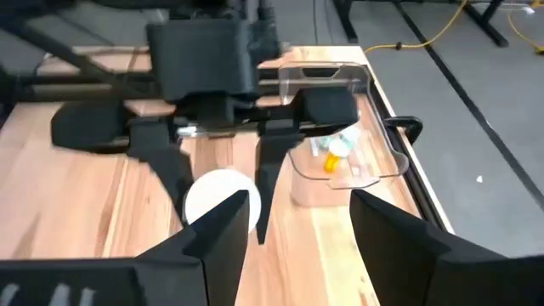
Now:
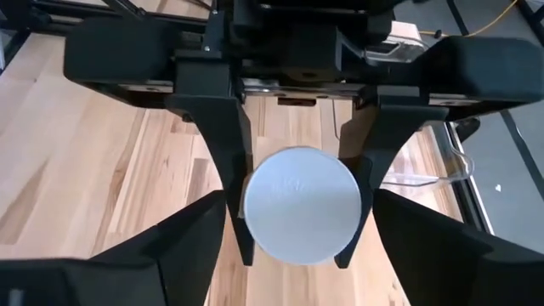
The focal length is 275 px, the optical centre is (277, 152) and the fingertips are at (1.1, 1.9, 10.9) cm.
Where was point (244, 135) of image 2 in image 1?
[180, 167]
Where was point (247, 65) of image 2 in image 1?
[177, 121]
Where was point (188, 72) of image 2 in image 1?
[138, 132]
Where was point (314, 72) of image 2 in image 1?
[217, 123]
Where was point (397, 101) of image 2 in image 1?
[276, 132]
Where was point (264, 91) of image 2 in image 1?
[194, 134]
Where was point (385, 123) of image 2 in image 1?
[268, 146]
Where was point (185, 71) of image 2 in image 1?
[136, 132]
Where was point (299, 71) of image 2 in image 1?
[209, 123]
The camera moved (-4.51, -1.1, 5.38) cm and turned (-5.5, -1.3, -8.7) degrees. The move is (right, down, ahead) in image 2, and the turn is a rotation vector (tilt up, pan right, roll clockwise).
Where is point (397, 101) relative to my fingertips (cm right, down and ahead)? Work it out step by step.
In image 1: (276, 132)
Lens distortion: small
Corrected for the turn = (276, 132) rotated by (5.5, 1.3, 8.7) degrees = (287, 106)
Shift in x = 287 - 397 = -110 px
Pixels from centre = 287 - 277 = 10 px
Depth = (focal length * move right - pixels from centre * move ahead) / shift = (275 * (-4.51) - 10 * 5.38) / (-110) = (-1240.25 - 53.8) / (-110) = -1294.05 / (-110) = 11.8 cm
Right of the camera = (x - centre x) * depth / focal length = (397 - 277) * 11.8 / 275 = 5.1 cm
Down from the camera = (y - centre y) * depth / focal length = (101 - 152) * 11.8 / 275 = -2.2 cm
Offset = (right, down, depth) - fingertips = (5.1, -2.2, 11.8) - (1.1, 1.9, 10.9) = (4.0, -4.1, 0.9) cm
Between the fingers? no
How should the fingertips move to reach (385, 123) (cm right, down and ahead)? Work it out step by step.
In image 1: (268, 146)
Lens distortion: small
Corrected for the turn = (268, 146) rotated by (5.5, 1.3, 8.7) degrees = (277, 119)
Shift in x = 277 - 385 = -108 px
Pixels from centre = 277 - 277 = 0 px
Depth = (focal length * move right - pixels from centre * move ahead) / shift = (275 * (-4.51) - 0 * 5.38) / (-108) = (-1240.25 - 0) / (-108) = -1240.25 / (-108) = 11.5 cm
Right of the camera = (x - centre x) * depth / focal length = (385 - 277) * 11.5 / 275 = 4.5 cm
Down from the camera = (y - centre y) * depth / focal length = (123 - 152) * 11.5 / 275 = -1.2 cm
Offset = (right, down, depth) - fingertips = (4.5, -1.2, 11.5) - (1.1, 1.9, 10.9) = (3.4, -3.1, 0.6) cm
Between the fingers? no
